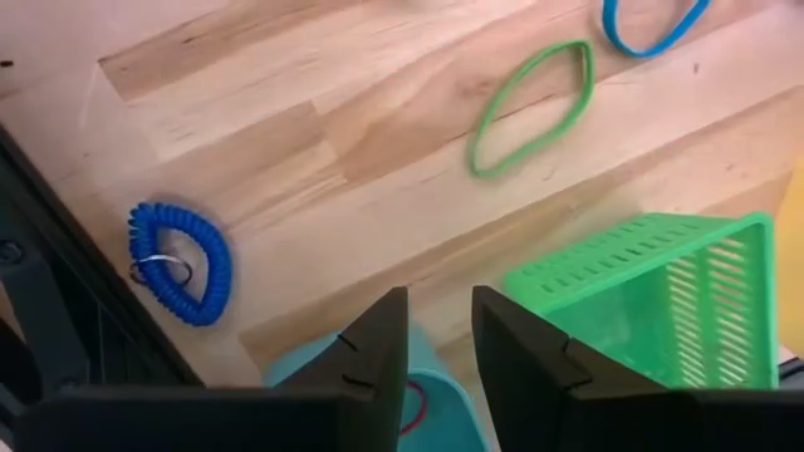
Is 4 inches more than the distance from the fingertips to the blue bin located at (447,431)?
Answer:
No.
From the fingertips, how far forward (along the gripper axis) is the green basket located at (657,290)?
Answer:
114 millimetres.
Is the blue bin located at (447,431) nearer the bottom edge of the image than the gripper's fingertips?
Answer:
Yes.
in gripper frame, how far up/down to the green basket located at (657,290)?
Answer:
Down 59 millimetres.
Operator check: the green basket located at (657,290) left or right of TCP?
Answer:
Right.
